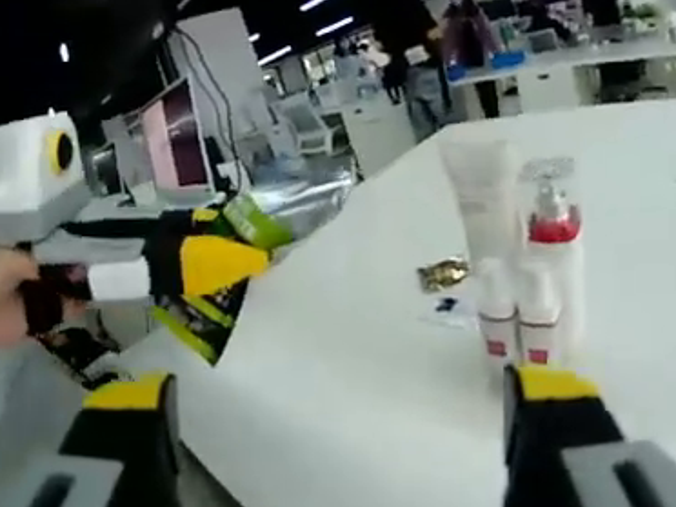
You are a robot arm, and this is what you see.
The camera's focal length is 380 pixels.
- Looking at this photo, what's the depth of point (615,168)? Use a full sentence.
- Seen from the camera, point (615,168) lies at a depth of 51.4 centimeters.
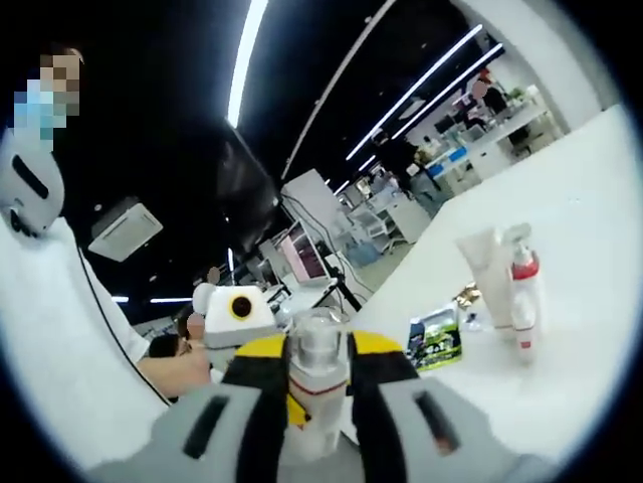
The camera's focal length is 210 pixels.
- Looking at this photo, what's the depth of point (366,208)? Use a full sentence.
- Seen from the camera, point (366,208) lies at a depth of 351.0 centimeters.
